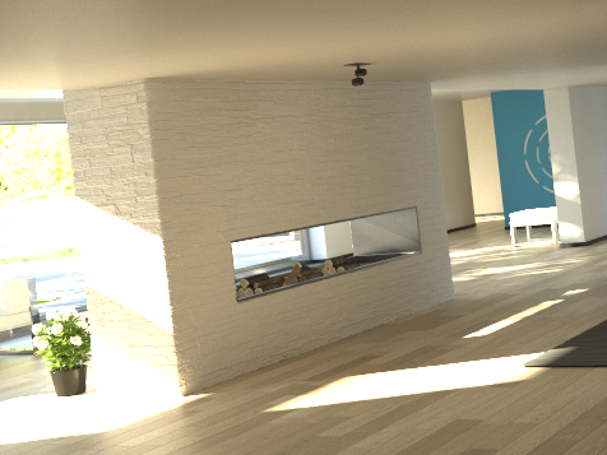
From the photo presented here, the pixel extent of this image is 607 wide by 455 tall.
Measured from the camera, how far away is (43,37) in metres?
4.75

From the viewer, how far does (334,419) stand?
5850mm

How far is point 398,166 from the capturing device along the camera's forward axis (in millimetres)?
9422

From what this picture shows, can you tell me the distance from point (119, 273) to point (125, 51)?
2.06 metres

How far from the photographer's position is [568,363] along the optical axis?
6444mm

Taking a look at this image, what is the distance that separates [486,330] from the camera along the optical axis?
808 cm

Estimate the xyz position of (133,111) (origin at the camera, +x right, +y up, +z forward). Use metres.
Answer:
(-1.04, 0.71, 7.00)

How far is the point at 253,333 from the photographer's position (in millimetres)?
7649

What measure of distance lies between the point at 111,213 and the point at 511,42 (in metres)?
2.75

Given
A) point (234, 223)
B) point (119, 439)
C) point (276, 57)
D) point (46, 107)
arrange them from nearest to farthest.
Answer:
point (119, 439)
point (276, 57)
point (234, 223)
point (46, 107)

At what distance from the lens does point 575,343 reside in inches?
278

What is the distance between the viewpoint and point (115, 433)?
6.21m

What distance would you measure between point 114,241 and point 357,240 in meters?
3.26

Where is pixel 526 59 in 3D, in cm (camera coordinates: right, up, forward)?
(171, 130, 856)

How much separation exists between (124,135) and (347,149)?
2.23m

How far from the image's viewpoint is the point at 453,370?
22.2 feet

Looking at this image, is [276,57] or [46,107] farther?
[46,107]

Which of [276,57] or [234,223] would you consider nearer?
[276,57]

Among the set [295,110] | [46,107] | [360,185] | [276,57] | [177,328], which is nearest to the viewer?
[276,57]

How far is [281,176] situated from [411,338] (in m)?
1.50

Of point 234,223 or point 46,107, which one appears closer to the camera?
point 234,223

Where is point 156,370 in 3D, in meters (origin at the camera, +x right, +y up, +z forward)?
(-0.90, -0.87, 7.11)

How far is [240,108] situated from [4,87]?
168cm
